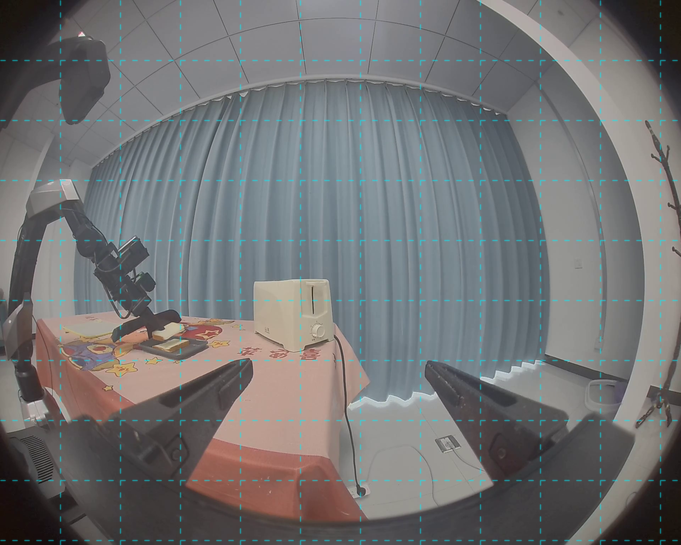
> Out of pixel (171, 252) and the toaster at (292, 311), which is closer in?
toaster at (292, 311)
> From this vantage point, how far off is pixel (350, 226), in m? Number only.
1.24
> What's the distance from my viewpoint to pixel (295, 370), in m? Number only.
0.30
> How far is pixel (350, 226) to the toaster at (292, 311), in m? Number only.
0.96
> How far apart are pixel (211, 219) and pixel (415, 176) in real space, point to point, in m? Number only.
1.64
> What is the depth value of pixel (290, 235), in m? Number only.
1.21
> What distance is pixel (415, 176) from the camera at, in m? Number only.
1.27
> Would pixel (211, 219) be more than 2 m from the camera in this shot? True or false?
False.
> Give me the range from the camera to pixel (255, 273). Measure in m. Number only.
1.22
